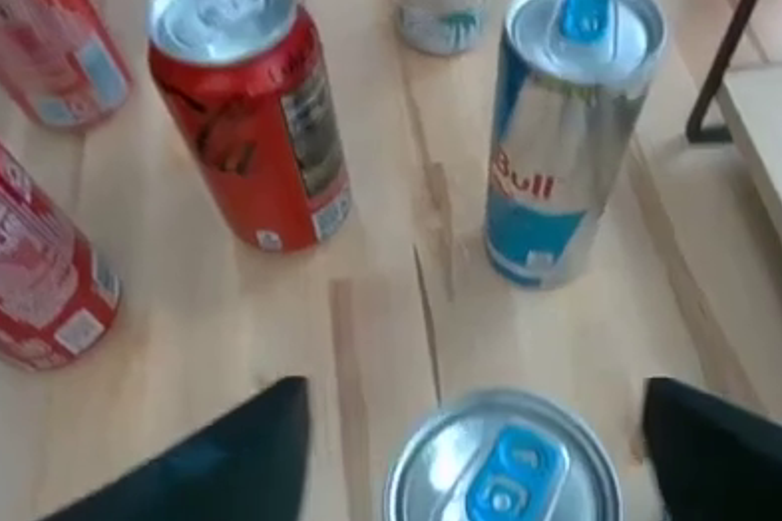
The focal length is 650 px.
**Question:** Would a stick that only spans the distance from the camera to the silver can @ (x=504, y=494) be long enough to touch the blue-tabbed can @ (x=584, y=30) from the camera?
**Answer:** no

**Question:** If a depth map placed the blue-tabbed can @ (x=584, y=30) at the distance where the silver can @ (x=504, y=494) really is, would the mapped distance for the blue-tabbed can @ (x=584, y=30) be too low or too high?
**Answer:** too low

